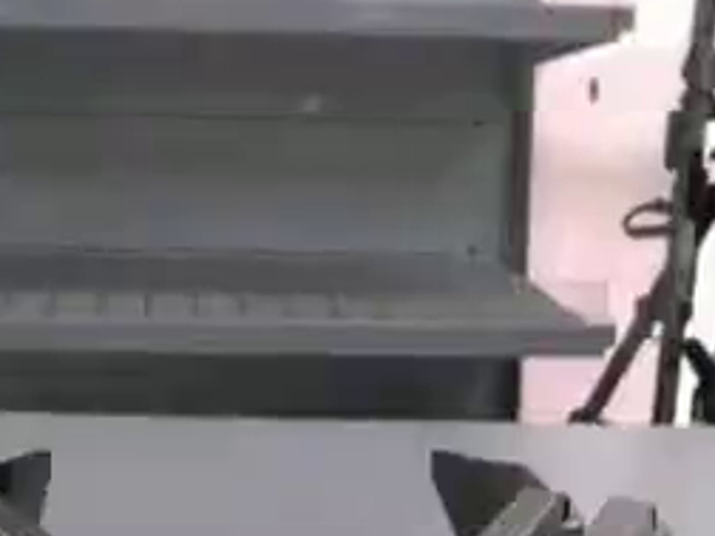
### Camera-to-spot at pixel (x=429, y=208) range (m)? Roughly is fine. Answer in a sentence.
The spot at pixel (x=429, y=208) lies at roughly 1.4 meters from the camera.

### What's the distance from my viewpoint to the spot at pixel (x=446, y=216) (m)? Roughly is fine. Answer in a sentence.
The distance between the lens and the spot at pixel (x=446, y=216) is 1.4 meters.

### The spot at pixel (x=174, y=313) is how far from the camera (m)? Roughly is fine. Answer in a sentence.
The distance between the lens and the spot at pixel (x=174, y=313) is 1.1 meters.

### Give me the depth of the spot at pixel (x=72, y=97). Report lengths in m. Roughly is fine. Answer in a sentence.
The photo places the spot at pixel (x=72, y=97) at a depth of 1.3 meters.

